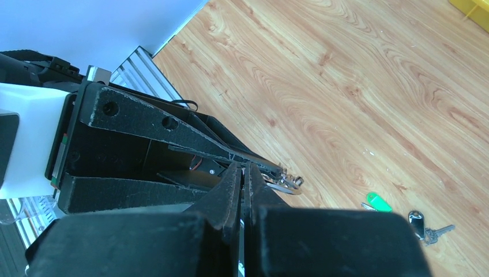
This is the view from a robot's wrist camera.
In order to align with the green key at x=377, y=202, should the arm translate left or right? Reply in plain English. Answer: To center on the green key at x=377, y=202, the arm must translate right.
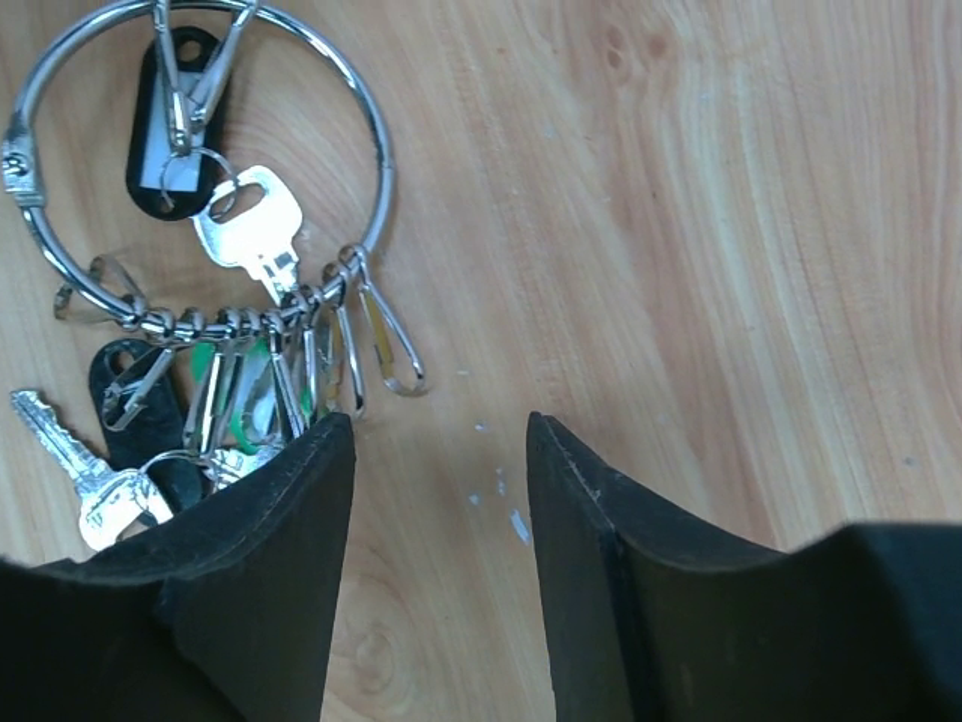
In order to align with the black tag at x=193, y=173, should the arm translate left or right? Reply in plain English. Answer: To center on the black tag at x=193, y=173, the arm must translate left.
